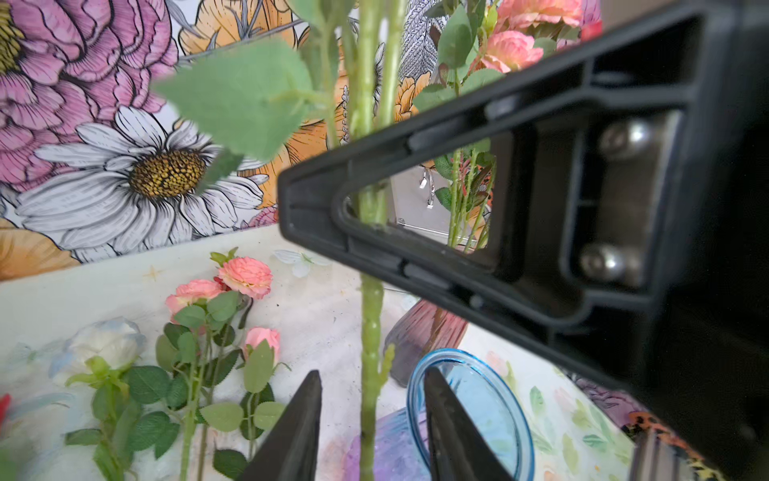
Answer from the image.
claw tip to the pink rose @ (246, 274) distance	358 millimeters
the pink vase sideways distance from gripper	75 millimeters to the right
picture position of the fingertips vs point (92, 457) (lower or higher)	higher
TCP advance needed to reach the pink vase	224 millimeters
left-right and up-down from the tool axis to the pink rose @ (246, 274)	191 millimeters to the left; 143 millimeters down
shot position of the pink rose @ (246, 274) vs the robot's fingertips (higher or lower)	higher
